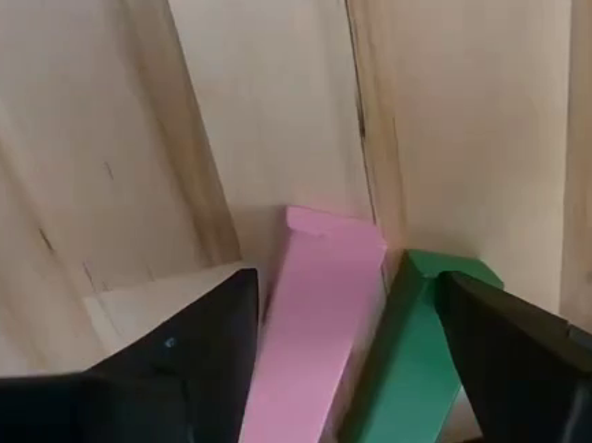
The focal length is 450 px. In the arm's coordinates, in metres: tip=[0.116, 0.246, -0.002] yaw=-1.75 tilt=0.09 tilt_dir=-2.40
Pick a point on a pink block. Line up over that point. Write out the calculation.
Pink block: at (313, 323)
Going straight down, the gripper lands at: (363, 286)
Offset right in the image ≈ -0.012 m
Offset up in the image ≈ -0.007 m
Image right, in the arm's axes = (cos(yaw), sin(yaw)) = (cos(-1.75), sin(-1.75)) = (-0.178, -0.984)
Image up, in the arm's axes = (-sin(yaw), cos(yaw)) = (0.984, -0.178)
Move = offset right · image right + offset up · image up = -0.012 · (-0.178, -0.984) + (-0.007) · (0.984, -0.178) = (-0.005, 0.013) m
New position = tip + move = (0.116, 0.246) + (-0.005, 0.013) = (0.111, 0.259) m
Distance to move = √((-0.005)² + 0.013²) = 0.014 m
Lined up before the move (within 0.02 m)? 0.014 < 0.02, so yes
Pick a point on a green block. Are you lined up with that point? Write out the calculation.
Green block: at (413, 347)
Going straight down, the gripper lands at: (363, 286)
Offset right in the image ≈ 0.013 m
Offset up in the image ≈ -0.018 m
Image right, in the arm's axes = (cos(yaw), sin(yaw)) = (cos(-1.75), sin(-1.75)) = (-0.178, -0.984)
Image up, in the arm's axes = (-sin(yaw), cos(yaw)) = (0.984, -0.178)
Move = offset right · image right + offset up · image up = 0.013 · (-0.178, -0.984) + (-0.018) · (0.984, -0.178) = (-0.020, -0.010) m
New position = tip + move = (0.116, 0.246) + (-0.020, -0.010) = (0.096, 0.236) m
Distance to move = √((-0.020)² + (-0.010)²) = 0.022 m
Lined up (within 0.02 m)? 0.022 ≥ 0.02, so no
